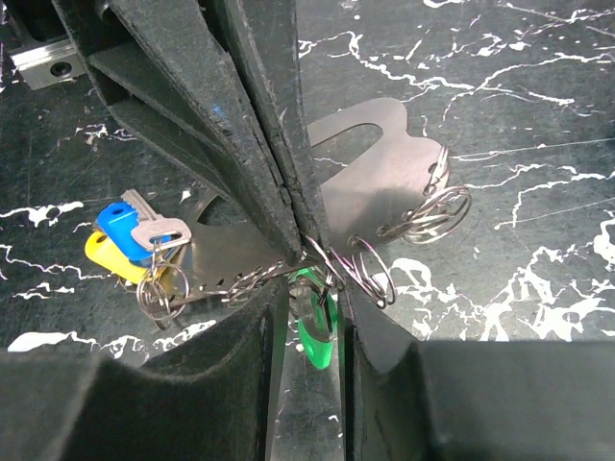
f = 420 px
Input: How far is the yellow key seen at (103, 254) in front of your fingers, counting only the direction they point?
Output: 0.035 m ahead.
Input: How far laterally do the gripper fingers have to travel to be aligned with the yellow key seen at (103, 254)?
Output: My estimate is 0.098 m to the left.
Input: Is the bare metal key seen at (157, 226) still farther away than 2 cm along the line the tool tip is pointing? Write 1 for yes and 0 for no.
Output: 1
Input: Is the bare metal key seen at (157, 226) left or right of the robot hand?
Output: Easy: left.
